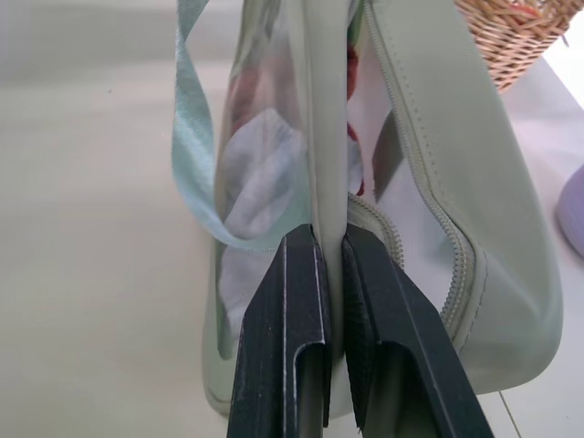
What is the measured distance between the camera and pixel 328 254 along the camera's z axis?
78 mm

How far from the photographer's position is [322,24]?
3.59 inches

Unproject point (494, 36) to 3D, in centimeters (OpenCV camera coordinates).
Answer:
(20.1, -17.8, 34.5)

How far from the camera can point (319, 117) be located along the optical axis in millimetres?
86

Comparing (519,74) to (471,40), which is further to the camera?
(519,74)

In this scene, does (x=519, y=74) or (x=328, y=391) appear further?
(x=519, y=74)

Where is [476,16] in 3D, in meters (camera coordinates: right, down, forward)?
(0.178, -0.191, 0.334)

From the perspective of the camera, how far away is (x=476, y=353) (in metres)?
0.079

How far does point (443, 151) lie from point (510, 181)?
0.068ft

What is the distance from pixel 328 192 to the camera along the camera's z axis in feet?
0.268

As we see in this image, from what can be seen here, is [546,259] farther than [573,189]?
No

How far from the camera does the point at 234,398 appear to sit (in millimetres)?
55

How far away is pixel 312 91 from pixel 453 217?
0.047 m

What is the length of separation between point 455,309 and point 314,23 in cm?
7.7

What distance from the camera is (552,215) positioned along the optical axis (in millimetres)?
369

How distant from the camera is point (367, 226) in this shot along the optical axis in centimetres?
9.2

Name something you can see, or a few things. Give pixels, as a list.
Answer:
- pale mint strap (192,137)

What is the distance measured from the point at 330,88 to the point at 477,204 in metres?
0.049
